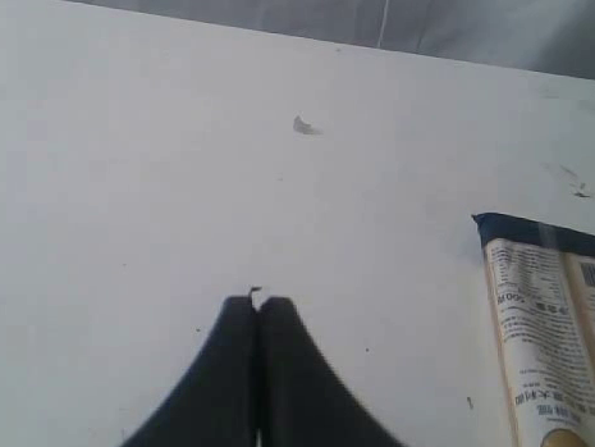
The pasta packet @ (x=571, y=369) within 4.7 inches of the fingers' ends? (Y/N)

N

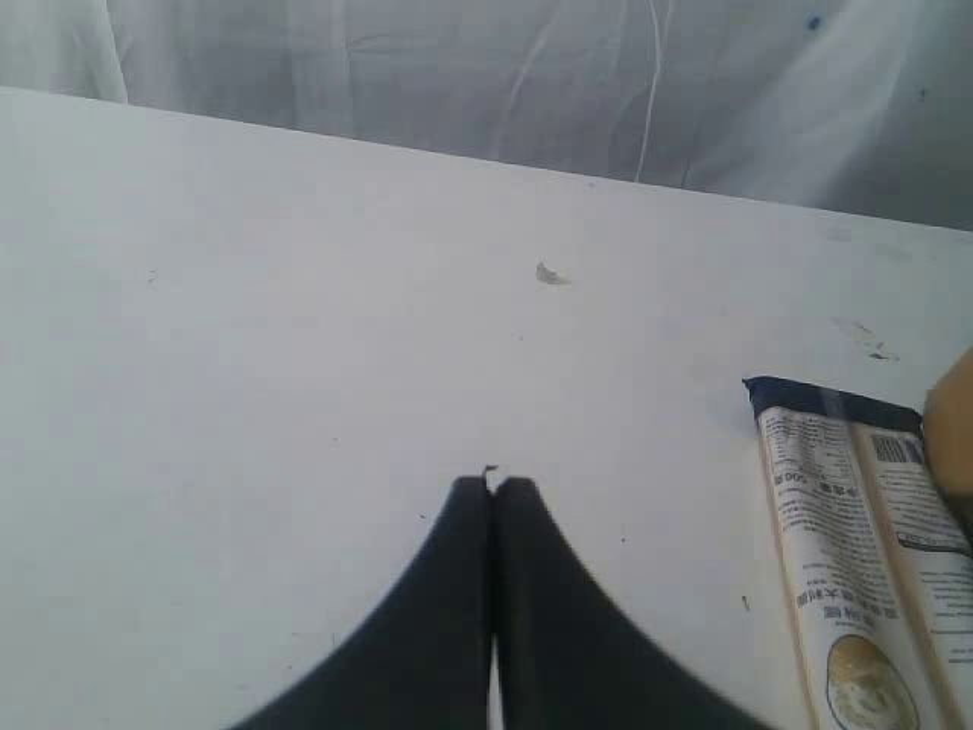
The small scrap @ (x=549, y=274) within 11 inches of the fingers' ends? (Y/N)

N

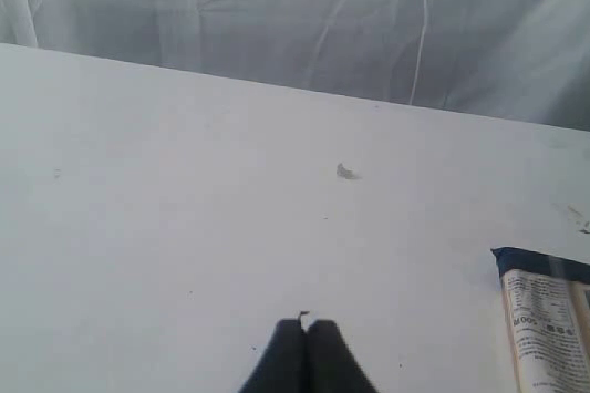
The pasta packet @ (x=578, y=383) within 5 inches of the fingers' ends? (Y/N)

N

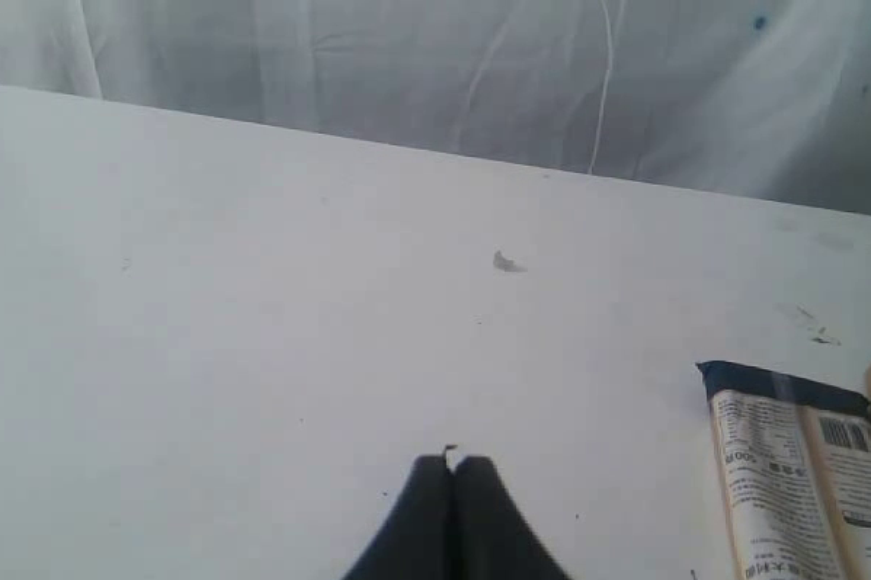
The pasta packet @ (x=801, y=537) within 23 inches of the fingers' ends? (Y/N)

Y

